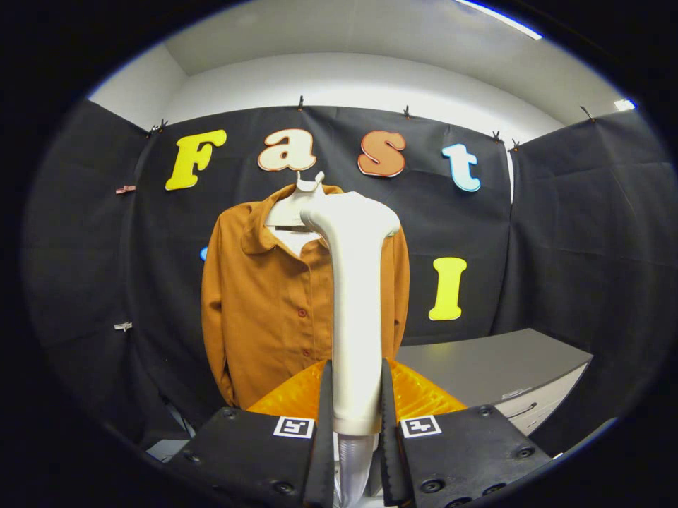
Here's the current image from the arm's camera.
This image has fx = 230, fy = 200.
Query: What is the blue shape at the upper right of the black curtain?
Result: It is a letter t.
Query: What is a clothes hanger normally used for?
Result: Hanging up clothes
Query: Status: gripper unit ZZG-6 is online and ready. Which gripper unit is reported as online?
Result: The gripper unit reported as online is ZZG-6.
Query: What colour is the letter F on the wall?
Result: Yellow
Query: What is the depth value of pixel (405, 329)?
Result: Approximately 91.2 centimeters.
Query: Compare the depth of the steamer at (354, 296) and the shirt at (262, 310). Which is farther?
Result: The shirt.
